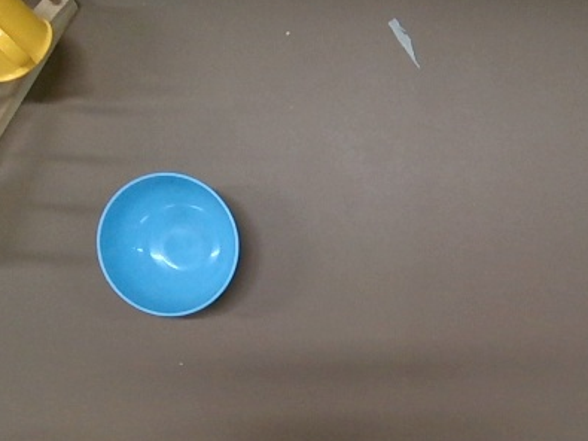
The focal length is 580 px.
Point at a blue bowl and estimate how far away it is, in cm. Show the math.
Location: (167, 233)
Edge pixels: (168, 173), (168, 315)
Size in pixels = 315 - 173 = 142 px
Physical size ≈ 13.5 cm
Distance from the camera = focal length × physical size / size in pixels = 580 × 13.5 / 142 = 55.1 cm
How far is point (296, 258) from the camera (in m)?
0.593
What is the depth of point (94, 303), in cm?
60.1
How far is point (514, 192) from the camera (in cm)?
58.4
